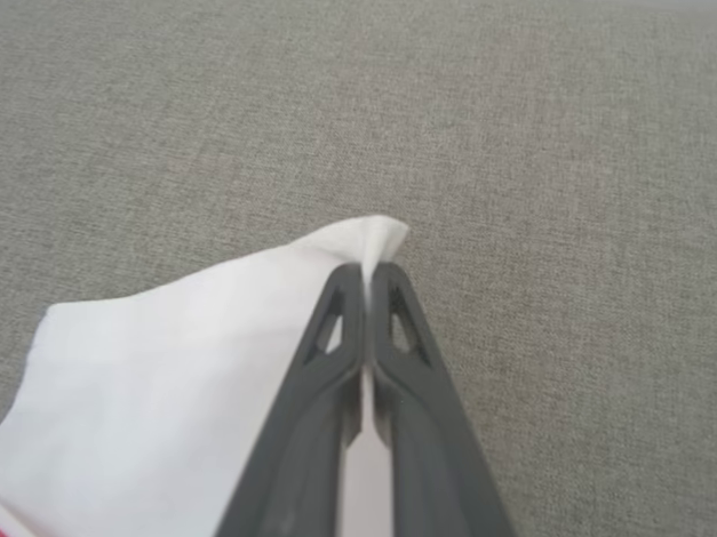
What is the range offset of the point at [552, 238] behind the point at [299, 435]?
10.2 centimetres

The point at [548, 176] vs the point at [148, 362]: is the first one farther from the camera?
Yes

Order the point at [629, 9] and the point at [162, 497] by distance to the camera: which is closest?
The point at [162, 497]

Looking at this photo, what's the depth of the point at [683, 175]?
17.7 centimetres

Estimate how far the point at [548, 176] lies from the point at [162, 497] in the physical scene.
14.4 centimetres

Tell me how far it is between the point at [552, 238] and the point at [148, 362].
12.3 centimetres

